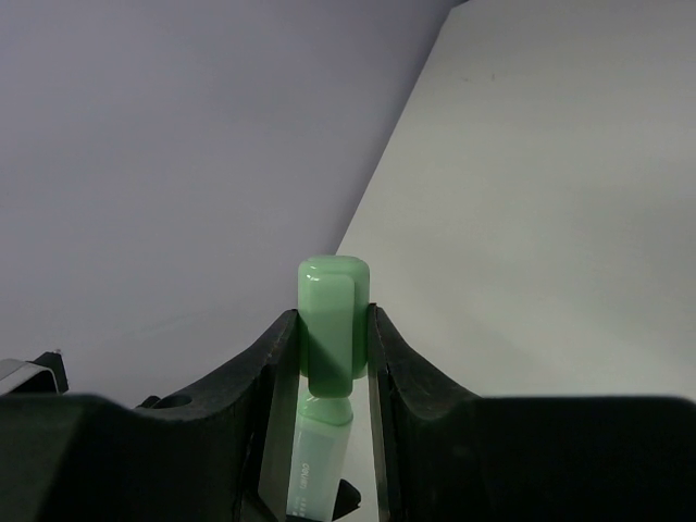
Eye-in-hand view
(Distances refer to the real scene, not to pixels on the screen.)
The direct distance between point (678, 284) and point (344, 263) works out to 9 inches.
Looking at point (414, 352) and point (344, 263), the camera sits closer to point (414, 352).
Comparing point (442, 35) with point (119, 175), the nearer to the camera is point (119, 175).
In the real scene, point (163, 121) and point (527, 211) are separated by 18 inches, point to point.
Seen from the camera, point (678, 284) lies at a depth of 10 inches.
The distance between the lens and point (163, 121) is 22 inches.
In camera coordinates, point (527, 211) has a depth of 14 inches.
